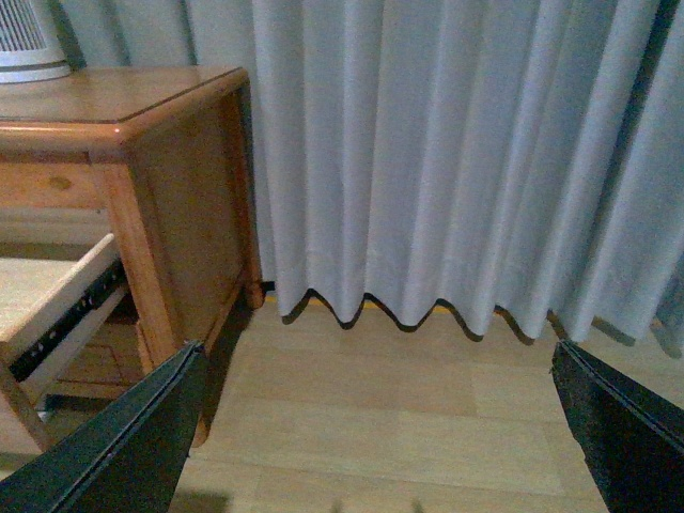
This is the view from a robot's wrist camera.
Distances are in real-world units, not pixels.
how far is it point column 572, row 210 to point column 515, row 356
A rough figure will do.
Roughly 12 inches.

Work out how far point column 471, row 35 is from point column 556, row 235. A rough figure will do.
Roughly 14 inches.

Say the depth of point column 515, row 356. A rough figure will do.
Roughly 34 inches.

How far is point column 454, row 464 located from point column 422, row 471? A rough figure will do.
Roughly 2 inches.

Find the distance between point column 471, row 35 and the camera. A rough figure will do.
Roughly 25 inches.

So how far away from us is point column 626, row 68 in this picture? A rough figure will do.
Roughly 24 inches.

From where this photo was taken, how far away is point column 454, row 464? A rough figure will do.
Roughly 26 inches.

